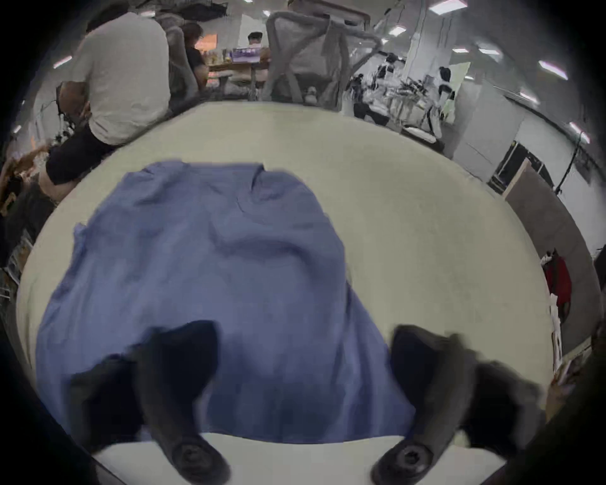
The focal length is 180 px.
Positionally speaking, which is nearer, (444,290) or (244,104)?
(444,290)

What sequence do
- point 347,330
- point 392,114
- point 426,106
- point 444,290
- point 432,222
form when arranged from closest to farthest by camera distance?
point 347,330 → point 444,290 → point 432,222 → point 426,106 → point 392,114

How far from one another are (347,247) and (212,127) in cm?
51.7

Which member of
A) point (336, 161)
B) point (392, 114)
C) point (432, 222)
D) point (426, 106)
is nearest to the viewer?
point (432, 222)

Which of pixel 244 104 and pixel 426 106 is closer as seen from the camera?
pixel 244 104

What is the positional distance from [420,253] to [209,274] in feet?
0.830

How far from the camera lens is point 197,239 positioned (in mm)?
154

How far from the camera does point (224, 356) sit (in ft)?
0.348

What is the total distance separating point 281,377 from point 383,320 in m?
0.107

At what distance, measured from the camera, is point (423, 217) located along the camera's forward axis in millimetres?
273

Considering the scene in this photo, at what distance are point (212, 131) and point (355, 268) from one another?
1.626 ft

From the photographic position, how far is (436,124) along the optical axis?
1.813 m

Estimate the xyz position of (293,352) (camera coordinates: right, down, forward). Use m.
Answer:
(-0.007, 0.081, 0.117)

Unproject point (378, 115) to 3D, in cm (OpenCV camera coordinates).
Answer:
(134.5, -228.2, 249.3)

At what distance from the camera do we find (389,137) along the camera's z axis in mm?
582

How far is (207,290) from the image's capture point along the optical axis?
0.124 meters

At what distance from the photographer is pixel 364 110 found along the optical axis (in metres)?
2.518

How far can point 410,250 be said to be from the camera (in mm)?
216

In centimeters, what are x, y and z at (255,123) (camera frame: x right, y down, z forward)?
(-14.1, -35.2, 44.5)

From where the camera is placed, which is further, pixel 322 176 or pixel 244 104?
pixel 244 104

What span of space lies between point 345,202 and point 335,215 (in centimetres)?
3.7

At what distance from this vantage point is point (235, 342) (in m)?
0.106

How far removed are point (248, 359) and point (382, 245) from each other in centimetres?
19.2
